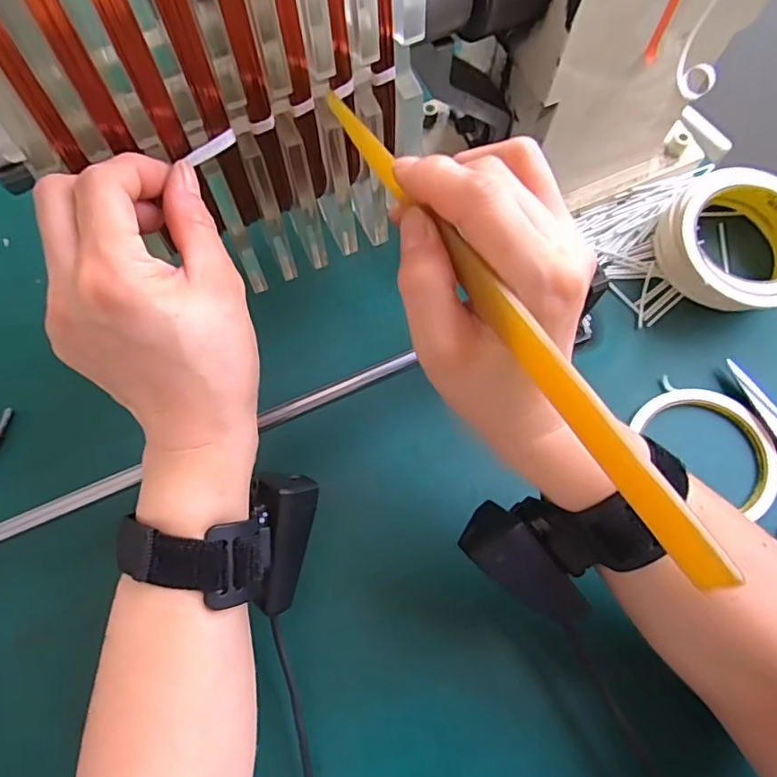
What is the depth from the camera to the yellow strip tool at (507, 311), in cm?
18.3
